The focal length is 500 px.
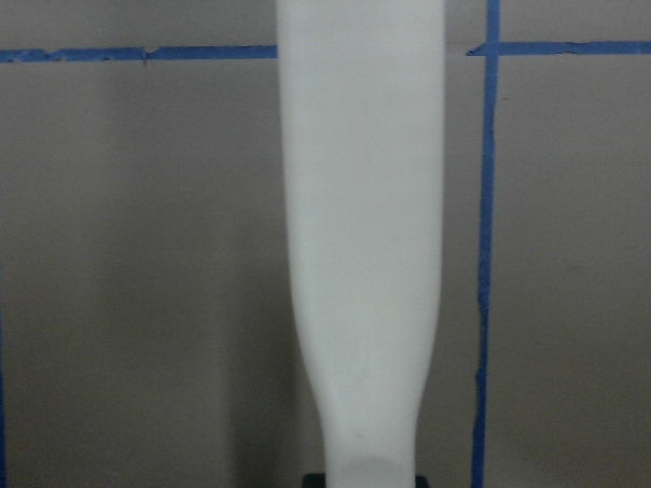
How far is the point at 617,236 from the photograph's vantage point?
398 mm

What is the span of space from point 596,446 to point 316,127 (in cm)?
42.1

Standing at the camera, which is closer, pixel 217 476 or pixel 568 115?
pixel 568 115

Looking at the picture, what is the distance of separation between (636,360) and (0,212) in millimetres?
531

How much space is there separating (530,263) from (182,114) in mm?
303

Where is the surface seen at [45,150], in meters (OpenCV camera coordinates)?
(-0.225, -0.076, 0.398)

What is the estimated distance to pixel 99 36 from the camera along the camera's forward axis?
0.390 meters

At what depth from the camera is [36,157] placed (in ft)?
1.307

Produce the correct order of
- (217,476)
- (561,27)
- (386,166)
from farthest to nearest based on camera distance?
1. (217,476)
2. (561,27)
3. (386,166)

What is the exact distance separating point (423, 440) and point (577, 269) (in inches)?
7.35

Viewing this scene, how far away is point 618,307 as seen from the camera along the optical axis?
15.90 inches

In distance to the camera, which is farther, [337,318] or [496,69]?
[496,69]

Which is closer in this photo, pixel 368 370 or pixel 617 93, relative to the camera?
pixel 368 370

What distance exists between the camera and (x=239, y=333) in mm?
410

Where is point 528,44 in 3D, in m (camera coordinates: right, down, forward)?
(0.157, -0.155, 0.385)

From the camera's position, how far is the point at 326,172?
0.383 ft

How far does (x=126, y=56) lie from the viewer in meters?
0.391

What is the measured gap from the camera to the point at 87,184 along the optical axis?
0.400 meters

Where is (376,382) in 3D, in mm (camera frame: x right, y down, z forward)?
(13, 34, 123)

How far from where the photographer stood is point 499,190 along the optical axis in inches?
15.62

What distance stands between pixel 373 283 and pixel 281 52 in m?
0.060

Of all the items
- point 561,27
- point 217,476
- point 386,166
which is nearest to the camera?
point 386,166
